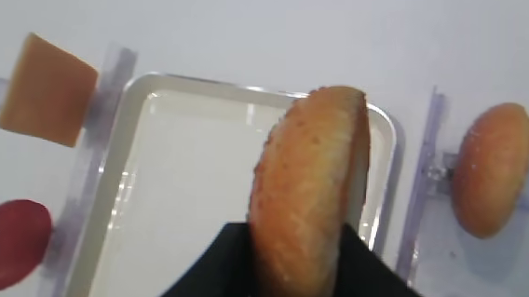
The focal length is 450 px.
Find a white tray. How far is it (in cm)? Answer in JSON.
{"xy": [189, 136], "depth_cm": 42.6}
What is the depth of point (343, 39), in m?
0.403
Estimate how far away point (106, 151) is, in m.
0.422
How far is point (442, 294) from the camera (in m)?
0.353
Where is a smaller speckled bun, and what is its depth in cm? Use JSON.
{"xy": [497, 145], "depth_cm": 27.3}
